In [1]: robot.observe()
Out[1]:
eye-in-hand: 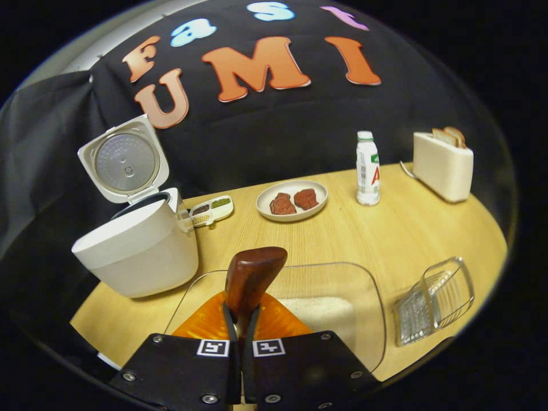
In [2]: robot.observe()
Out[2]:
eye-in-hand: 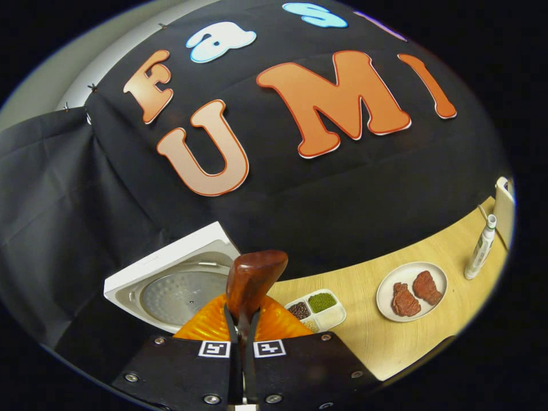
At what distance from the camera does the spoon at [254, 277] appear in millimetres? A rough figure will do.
Approximately 86 mm
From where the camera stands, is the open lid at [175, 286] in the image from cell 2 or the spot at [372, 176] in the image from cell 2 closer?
The open lid at [175, 286] in the image from cell 2
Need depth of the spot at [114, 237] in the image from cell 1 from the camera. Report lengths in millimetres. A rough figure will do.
Approximately 182 mm
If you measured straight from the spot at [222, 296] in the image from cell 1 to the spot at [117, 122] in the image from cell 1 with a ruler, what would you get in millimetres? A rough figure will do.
Approximately 1085 mm
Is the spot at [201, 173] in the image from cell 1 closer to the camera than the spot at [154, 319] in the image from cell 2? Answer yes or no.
No
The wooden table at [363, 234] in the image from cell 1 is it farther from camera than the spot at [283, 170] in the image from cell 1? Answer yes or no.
No
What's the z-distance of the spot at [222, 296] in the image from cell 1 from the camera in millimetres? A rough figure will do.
Approximately 115 mm
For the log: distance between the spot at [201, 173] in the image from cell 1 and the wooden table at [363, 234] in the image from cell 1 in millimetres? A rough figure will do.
Approximately 727 mm
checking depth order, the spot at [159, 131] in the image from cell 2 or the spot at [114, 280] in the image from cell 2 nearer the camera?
The spot at [114, 280] in the image from cell 2
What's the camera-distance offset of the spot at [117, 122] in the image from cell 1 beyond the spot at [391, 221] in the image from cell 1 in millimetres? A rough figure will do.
Approximately 254 mm
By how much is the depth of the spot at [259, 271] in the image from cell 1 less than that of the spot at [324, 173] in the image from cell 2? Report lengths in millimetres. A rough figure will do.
408 mm
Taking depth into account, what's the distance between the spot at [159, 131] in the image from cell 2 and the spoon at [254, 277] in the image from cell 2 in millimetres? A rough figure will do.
Approximately 652 mm
